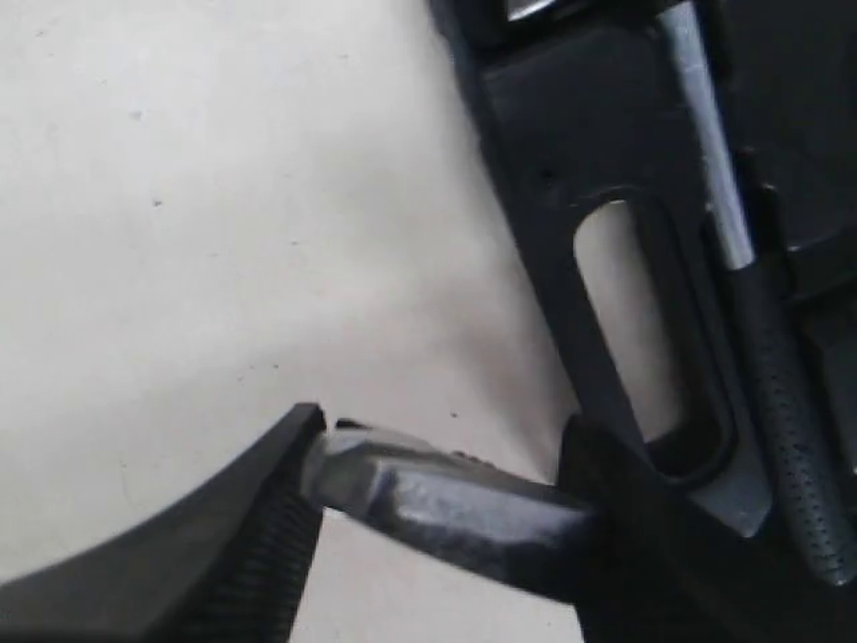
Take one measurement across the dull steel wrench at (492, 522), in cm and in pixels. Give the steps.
Physical span ≈ 4.3 cm
Endpoints: (305, 456), (595, 559)
Apparent span = √((595 - 305)² + (559 - 456)²) = 308 px
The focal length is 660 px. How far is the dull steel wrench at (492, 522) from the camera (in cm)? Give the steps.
Depth = focal length · physical span / apparent span = 660 · 4.3 / 308 = 9.2 cm
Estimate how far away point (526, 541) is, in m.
0.089
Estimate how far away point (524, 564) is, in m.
0.089
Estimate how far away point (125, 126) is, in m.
0.189
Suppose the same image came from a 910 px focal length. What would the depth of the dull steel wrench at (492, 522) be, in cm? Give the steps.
Depth = focal length · physical span / apparent span = 910 · 4.3 / 308 = 12.7 cm
